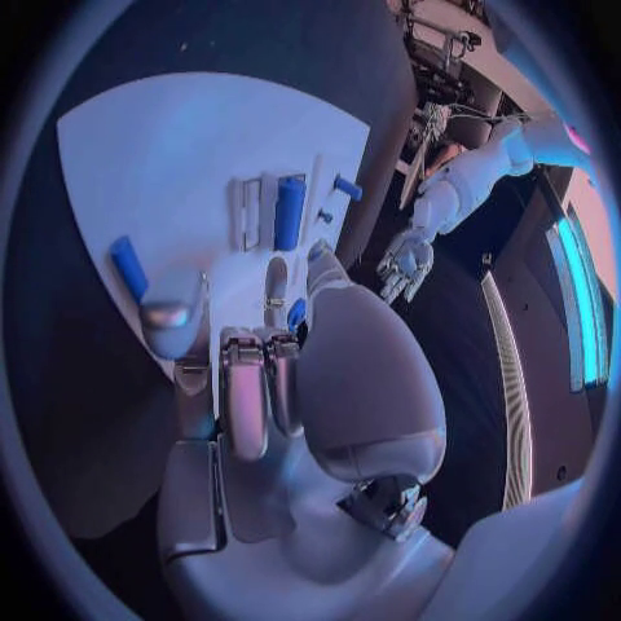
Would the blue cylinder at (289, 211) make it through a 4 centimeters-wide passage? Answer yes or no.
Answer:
yes
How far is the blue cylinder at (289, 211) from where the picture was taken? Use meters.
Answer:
Looks like 0.158 meters.
